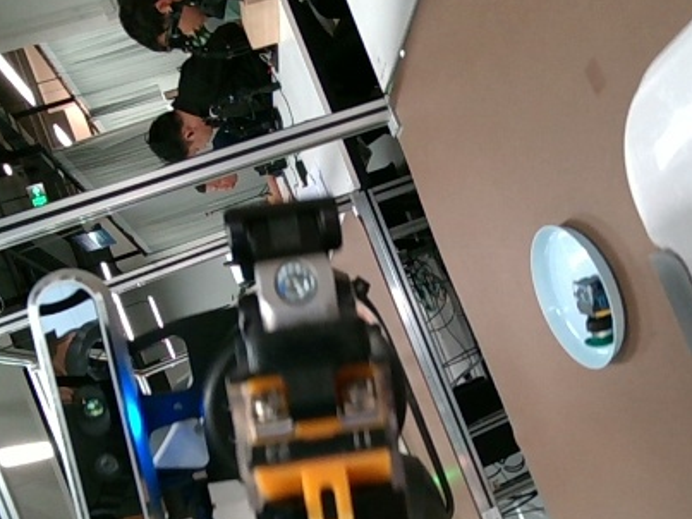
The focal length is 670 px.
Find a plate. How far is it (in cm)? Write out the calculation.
Position in the image: (567, 262)
Opposite edges: (555, 225), (602, 367)
Size in pixels = sqrt((602 - 555)^2 + (367 - 225)^2) = 150 px
Physical size: about 18.2 cm
Distance = focal length * physical size / size in pixels = 670 * 18.2 / 150 = 81.3 cm
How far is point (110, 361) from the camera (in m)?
0.271
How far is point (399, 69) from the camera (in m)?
1.183
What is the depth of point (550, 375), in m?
1.033
